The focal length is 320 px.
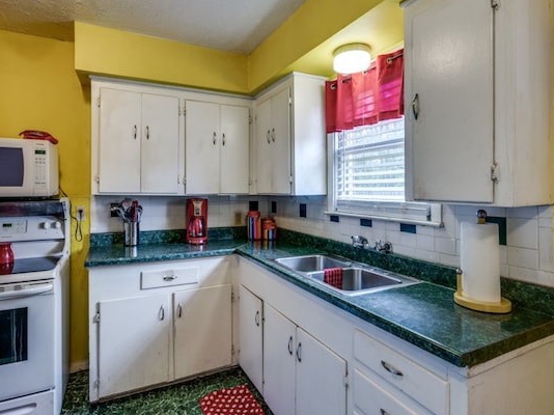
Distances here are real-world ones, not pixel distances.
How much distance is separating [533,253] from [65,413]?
8.32ft

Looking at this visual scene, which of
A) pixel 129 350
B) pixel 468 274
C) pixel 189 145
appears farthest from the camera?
pixel 189 145

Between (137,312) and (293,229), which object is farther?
(293,229)

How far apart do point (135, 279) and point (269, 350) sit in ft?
3.11

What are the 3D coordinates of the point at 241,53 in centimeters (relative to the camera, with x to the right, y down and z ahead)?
(-29, -125, 252)

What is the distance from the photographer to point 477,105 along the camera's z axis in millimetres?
1124

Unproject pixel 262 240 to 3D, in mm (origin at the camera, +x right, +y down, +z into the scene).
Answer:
(-125, 274, 2749)

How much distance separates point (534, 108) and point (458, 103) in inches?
8.8

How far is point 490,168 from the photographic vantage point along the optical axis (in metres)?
1.11

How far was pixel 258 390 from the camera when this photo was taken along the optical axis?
2090 millimetres

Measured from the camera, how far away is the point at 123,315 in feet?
6.62

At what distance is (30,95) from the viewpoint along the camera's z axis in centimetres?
217

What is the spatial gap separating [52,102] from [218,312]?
1.95 meters

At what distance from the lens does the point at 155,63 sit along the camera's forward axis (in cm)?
222

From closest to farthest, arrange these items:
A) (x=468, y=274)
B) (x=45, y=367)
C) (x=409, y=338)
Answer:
(x=409, y=338) → (x=468, y=274) → (x=45, y=367)

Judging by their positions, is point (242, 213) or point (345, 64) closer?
point (345, 64)

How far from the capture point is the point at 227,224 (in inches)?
112

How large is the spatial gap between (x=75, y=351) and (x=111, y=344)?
2.05 ft

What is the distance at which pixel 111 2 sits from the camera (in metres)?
1.77

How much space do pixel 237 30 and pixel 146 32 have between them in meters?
0.64

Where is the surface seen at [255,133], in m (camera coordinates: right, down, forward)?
(-0.18, -0.63, 2.65)

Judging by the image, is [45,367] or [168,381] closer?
[45,367]

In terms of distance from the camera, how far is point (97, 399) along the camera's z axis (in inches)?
77.8
